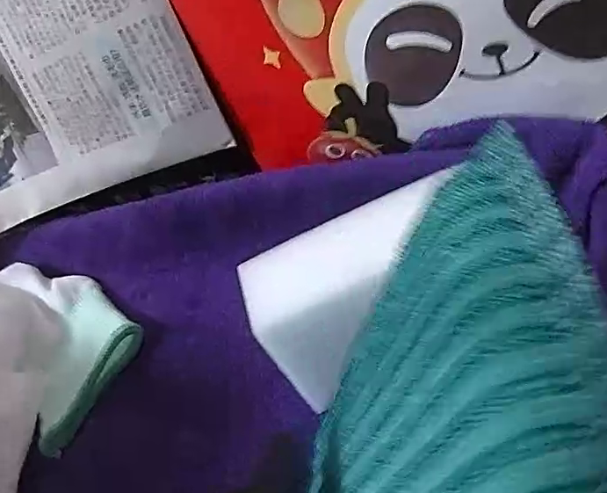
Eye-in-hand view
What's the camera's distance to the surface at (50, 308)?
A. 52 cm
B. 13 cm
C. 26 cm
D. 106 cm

C. 26 cm

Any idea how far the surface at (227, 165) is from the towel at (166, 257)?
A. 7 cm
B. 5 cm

B. 5 cm

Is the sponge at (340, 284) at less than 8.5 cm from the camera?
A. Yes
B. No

B. No

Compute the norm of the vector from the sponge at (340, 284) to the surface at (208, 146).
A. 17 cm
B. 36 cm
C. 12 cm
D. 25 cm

C. 12 cm

